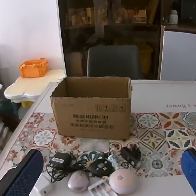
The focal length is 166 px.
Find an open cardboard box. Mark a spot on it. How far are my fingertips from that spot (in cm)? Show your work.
Where the fingertips would meet: pixel (113, 149), depth ≈ 12.9 cm
Open cardboard box: pixel (92, 111), depth ≈ 46.1 cm
Ahead = object depth - fingertip depth = 46.1 - 12.9 = 33.2 cm
Right of the fingertips ≈ -5.5 cm
Down from the fingertips ≈ -1.4 cm
Total distance = √(ahead² + right² + down²) = √(33.2² + (-5.5)² + (-1.4)²) = 33.7 cm
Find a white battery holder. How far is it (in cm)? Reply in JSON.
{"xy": [103, 194], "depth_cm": 35.3}
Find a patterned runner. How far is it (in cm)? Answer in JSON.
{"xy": [190, 132], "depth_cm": 52.9}
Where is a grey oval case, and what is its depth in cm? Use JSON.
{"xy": [77, 181], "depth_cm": 36.3}
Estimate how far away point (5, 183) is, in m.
0.067
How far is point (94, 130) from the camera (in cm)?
50.1
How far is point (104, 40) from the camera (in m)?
1.378
